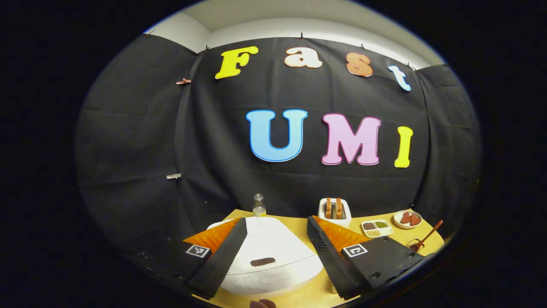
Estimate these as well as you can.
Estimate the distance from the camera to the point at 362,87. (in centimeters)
56.2 cm

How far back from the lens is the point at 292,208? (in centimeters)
73.5 cm

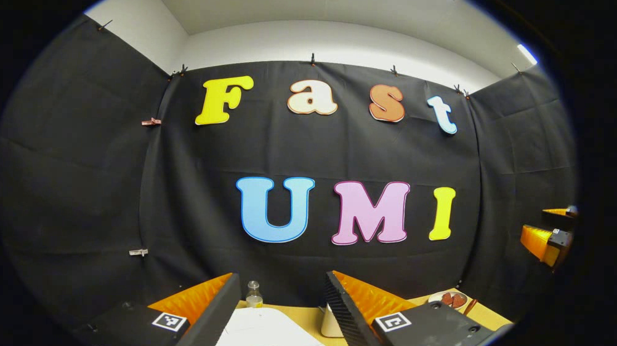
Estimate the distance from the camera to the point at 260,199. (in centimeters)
79.5 cm

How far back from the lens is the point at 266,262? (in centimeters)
73.5 cm

